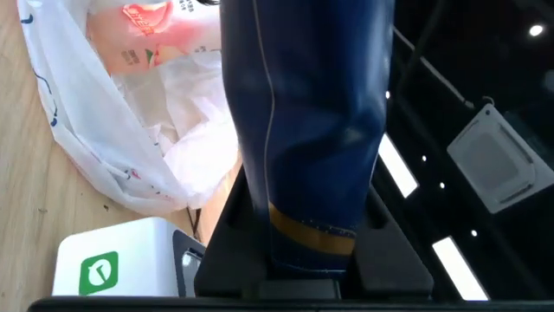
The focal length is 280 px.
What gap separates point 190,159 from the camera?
346 mm

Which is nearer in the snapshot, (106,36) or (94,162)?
(94,162)

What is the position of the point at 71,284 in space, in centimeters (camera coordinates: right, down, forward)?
(-9.9, 6.2, 13.5)

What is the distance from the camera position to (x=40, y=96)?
0.166 meters

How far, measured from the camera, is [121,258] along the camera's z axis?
0.467 feet

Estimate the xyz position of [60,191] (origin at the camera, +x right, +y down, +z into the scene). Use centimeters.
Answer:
(-12.3, 2.0, 15.9)

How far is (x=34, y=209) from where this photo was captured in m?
0.138

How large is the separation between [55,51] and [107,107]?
43 millimetres

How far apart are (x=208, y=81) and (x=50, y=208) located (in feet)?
1.005

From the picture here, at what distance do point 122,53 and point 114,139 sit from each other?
156mm

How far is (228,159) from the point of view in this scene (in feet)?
1.218

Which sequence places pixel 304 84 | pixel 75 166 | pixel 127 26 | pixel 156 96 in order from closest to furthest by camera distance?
pixel 304 84, pixel 75 166, pixel 127 26, pixel 156 96

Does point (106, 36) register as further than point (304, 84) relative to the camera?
Yes

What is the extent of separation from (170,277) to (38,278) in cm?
5.8

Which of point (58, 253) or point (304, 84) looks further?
point (58, 253)

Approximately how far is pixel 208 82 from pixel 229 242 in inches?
15.00

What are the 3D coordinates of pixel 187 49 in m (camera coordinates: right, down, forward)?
(-0.108, -0.127, 0.340)

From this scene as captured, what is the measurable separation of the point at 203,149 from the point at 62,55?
8.29 inches

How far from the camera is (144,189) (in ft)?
0.769

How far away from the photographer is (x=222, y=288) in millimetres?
64

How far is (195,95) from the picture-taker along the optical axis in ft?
1.380

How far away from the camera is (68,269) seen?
5.45 inches

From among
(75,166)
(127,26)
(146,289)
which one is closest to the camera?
(146,289)
